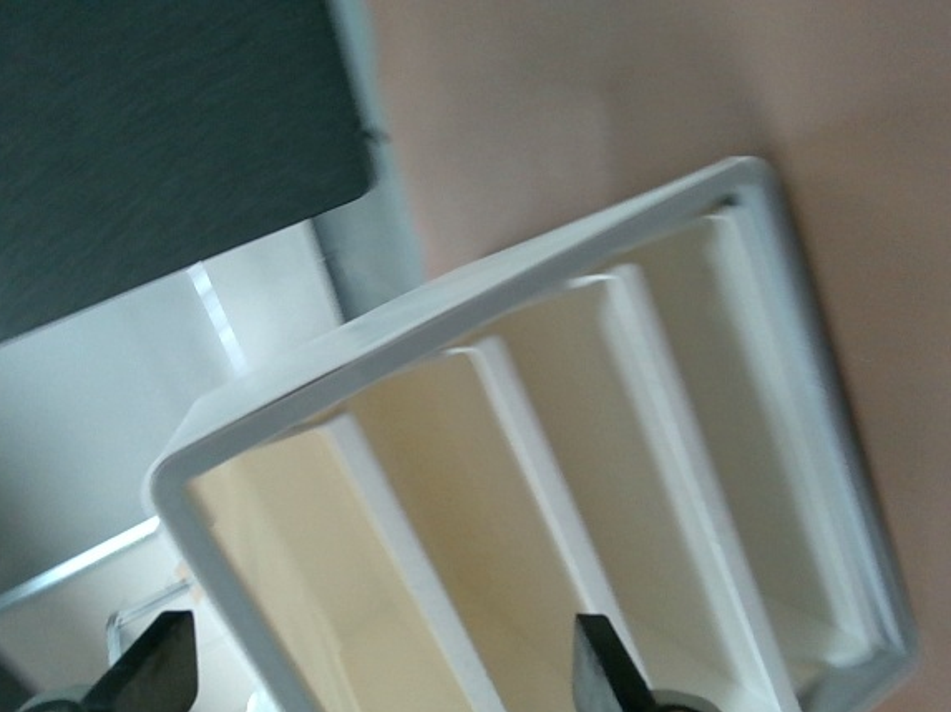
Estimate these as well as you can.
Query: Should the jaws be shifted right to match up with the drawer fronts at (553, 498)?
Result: yes
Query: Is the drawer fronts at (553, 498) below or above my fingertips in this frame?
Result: above
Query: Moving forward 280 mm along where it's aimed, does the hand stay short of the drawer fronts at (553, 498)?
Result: no
